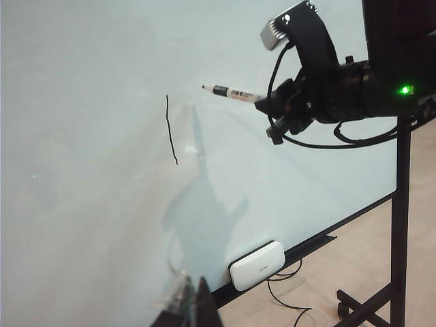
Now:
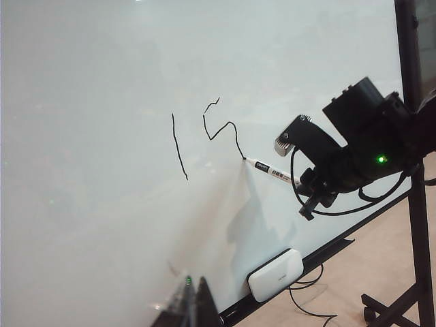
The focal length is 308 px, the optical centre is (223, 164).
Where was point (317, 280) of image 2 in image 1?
[295, 273]
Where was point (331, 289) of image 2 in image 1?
[308, 283]
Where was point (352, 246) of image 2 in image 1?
[333, 242]
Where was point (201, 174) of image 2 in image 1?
[192, 160]
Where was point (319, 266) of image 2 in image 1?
[299, 260]
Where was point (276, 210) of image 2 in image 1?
[263, 202]
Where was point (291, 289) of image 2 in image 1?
[269, 281]
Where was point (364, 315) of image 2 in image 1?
[337, 310]
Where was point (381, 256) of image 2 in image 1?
[359, 254]
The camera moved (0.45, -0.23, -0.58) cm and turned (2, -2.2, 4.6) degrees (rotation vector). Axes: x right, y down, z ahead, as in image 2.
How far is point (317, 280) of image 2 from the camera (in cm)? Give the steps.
Same point in image 1: (295, 273)
Lens distortion: small
With the camera's turn undone = (295, 273) rotated by (-2, 2.2, -4.6) degrees = (318, 280)
Disparity in x = 318 − 317 = 1 px, too small to triangulate
Estimated depth ≈ 157.6 cm
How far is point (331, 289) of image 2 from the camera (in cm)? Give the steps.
Same point in image 1: (308, 283)
Lens distortion: small
With the camera's turn undone = (308, 283) rotated by (-2, 2.2, -4.6) degrees = (332, 289)
Disparity in x = 332 − 331 = 1 px, too small to triangulate
Estimated depth ≈ 149.3 cm
